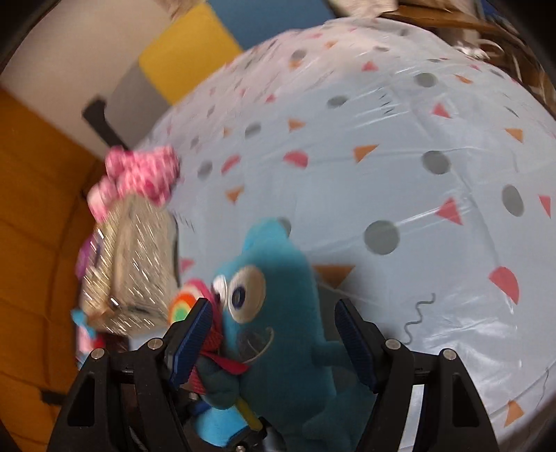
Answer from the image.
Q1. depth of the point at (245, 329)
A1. 11.9 centimeters.

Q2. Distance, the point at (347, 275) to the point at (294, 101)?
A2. 27.5 centimeters.

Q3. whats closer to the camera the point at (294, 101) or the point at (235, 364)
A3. The point at (235, 364).

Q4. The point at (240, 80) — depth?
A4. 41.3 centimeters.

